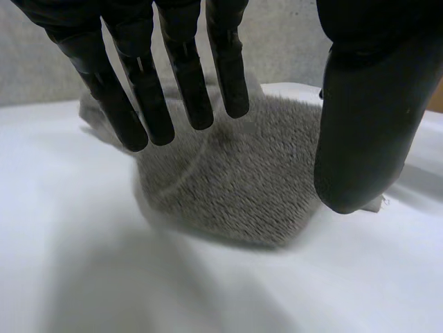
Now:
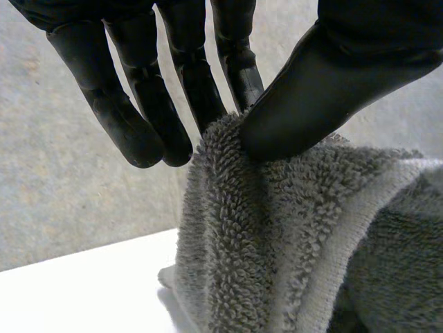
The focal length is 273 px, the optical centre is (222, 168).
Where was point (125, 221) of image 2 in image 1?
[17, 83]
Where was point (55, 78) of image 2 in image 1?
out of view
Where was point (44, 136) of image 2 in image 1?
out of view
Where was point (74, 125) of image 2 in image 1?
out of view
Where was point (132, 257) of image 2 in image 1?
[23, 118]
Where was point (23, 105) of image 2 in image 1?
out of view
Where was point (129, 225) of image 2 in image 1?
[22, 88]
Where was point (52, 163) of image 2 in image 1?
out of view
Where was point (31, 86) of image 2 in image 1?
out of view
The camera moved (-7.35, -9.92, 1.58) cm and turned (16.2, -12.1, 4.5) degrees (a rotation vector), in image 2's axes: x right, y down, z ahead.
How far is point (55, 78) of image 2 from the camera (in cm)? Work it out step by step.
Match in image 1: out of view, so can't triangulate
Estimated depth ≈ 55.8 cm
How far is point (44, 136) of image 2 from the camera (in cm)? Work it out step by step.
Match in image 1: out of view, so can't triangulate
Estimated depth ≈ 56.4 cm
